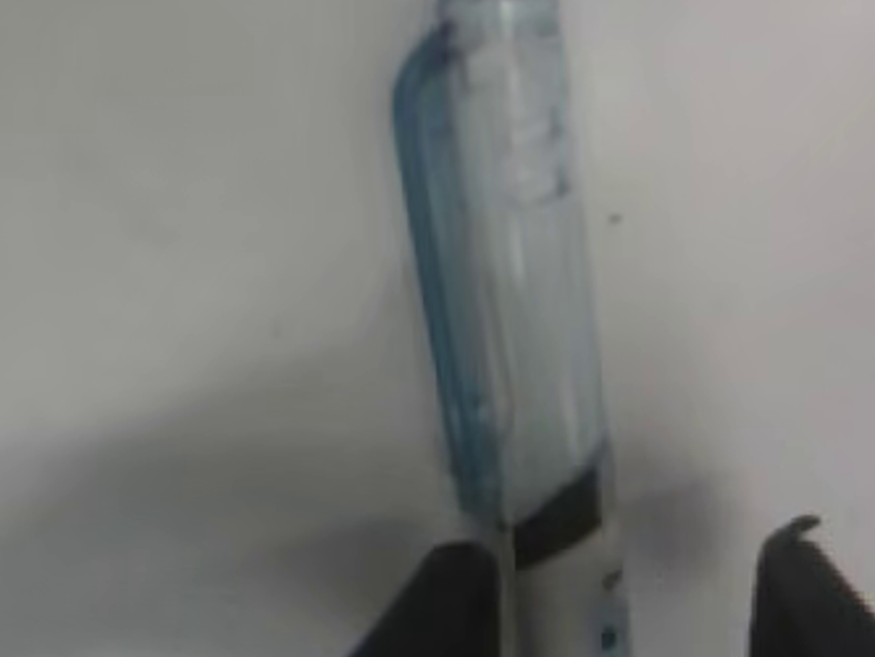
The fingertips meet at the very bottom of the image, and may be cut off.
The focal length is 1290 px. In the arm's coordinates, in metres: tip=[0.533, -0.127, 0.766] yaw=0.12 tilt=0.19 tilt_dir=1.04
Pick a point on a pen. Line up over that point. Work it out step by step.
Pen: pixel (482, 88)
Going straight down, the gripper lands at: (627, 637)
Error right in the image ~ -0.013 m
Error up in the image ~ 0.050 m
Image right, in the arm's axes = (cos(yaw), sin(yaw)) = (cos(0.12), sin(0.12)) = (0.993, 0.120)
Image up, in the arm's axes = (-sin(yaw), cos(yaw)) = (-0.120, 0.993)
Move = error right * image right + error up * image up = -0.013 * (0.993, 0.120) + 0.050 * (-0.120, 0.993) = (-0.019, 0.048) m
New position = tip + move = (0.533, -0.127) + (-0.019, 0.048) = (0.514, -0.079) m
Distance to move = sqrt((-0.019)**2 + 0.048**2) = 0.052 m
Lined up already (within 0.02 m)? 0.052 >= 0.02, so no
